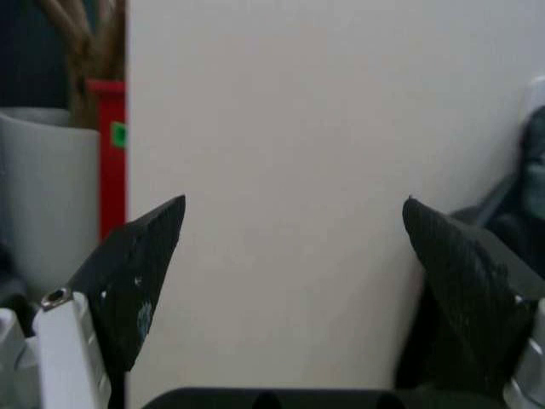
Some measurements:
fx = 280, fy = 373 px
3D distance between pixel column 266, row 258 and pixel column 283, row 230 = 1.8 inches.
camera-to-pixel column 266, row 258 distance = 18.0 inches.
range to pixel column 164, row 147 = 17.7 inches.
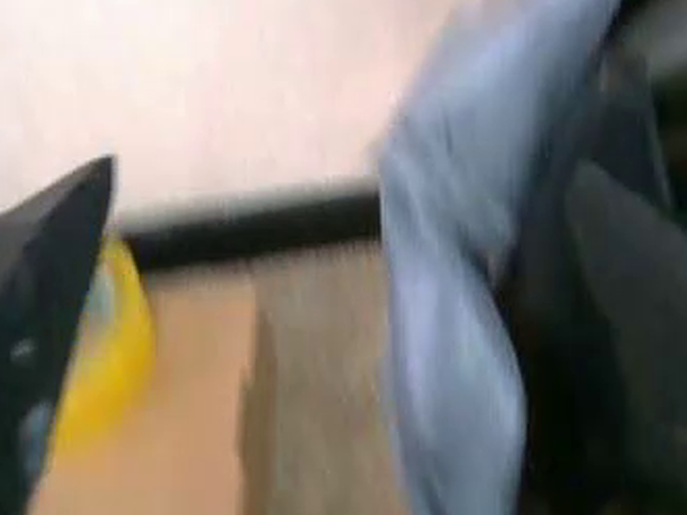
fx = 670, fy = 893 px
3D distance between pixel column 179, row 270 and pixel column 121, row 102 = 5.3 inches.
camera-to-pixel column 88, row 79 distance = 20.4 inches.
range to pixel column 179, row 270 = 24.0 inches.
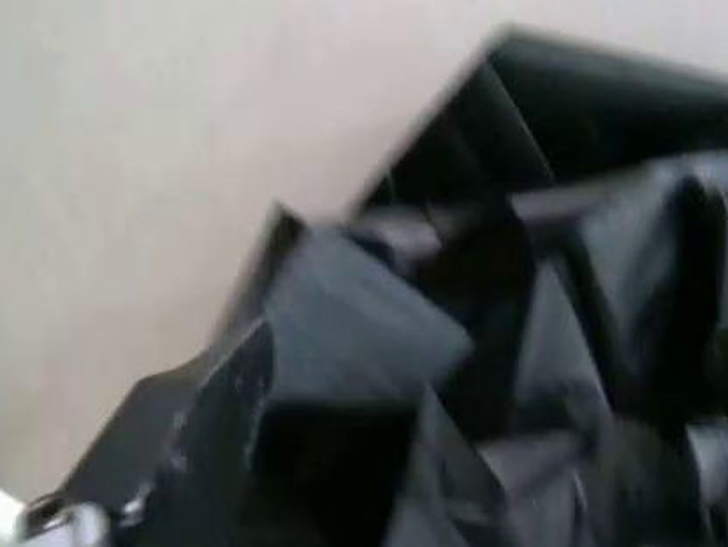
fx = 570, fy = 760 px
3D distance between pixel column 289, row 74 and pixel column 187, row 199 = 3.7 inches.
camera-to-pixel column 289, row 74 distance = 14.9 inches.
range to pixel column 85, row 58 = 17.2 inches.
